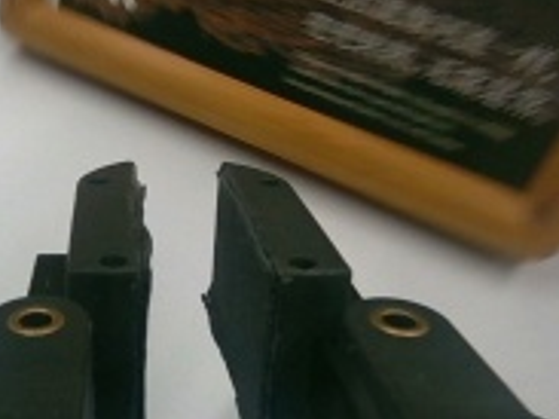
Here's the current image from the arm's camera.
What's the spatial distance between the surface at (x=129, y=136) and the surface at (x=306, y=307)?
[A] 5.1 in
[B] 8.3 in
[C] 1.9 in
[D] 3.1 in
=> [A] 5.1 in
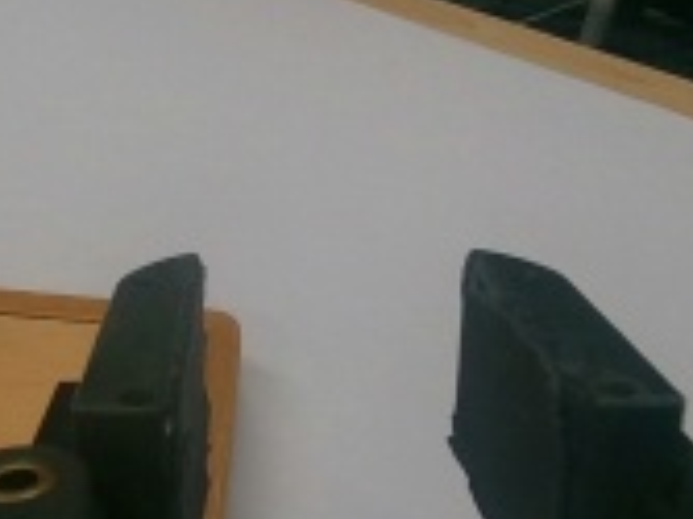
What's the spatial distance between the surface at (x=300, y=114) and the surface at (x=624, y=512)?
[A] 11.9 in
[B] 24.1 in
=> [A] 11.9 in
